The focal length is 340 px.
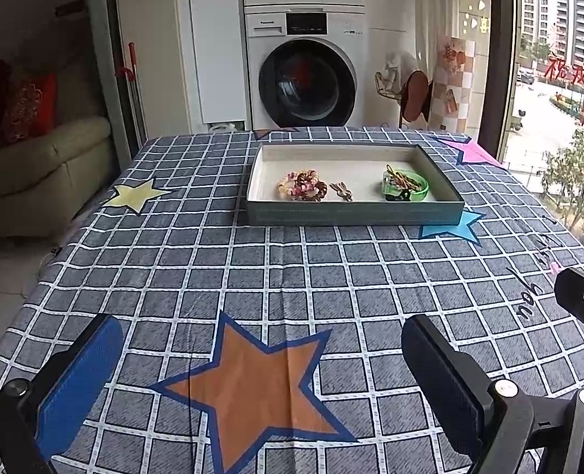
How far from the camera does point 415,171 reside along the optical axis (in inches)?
22.10

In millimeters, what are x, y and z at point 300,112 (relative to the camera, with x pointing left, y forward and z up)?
(-50, 1599, 618)

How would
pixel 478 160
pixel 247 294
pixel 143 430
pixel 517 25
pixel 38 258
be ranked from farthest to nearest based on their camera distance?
pixel 38 258 > pixel 517 25 > pixel 478 160 > pixel 247 294 > pixel 143 430

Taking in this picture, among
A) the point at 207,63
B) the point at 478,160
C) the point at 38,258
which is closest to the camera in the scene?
the point at 478,160

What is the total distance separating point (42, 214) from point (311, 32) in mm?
1478

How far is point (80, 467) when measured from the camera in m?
0.173

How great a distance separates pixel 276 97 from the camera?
1.577m

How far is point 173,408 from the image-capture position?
23.0 cm

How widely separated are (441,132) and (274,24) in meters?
1.098

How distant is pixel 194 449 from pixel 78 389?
0.565 feet

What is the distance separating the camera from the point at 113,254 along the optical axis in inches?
15.14

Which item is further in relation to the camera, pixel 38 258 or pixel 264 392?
pixel 38 258

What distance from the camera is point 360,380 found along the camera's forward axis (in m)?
0.255

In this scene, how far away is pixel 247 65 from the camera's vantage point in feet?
4.995

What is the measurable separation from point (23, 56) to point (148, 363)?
226.3 cm

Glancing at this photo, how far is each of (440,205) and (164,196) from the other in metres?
0.409

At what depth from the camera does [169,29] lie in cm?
111.4

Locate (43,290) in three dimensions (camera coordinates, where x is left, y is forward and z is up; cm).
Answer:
(29.5, 32.1, -6.9)

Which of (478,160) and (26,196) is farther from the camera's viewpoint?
(26,196)

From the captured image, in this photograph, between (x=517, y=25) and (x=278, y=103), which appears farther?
(x=278, y=103)

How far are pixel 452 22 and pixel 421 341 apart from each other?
167.3 centimetres

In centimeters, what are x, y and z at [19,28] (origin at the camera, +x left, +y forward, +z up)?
(197.7, 150.0, 153.1)

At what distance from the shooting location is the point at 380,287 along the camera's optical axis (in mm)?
338
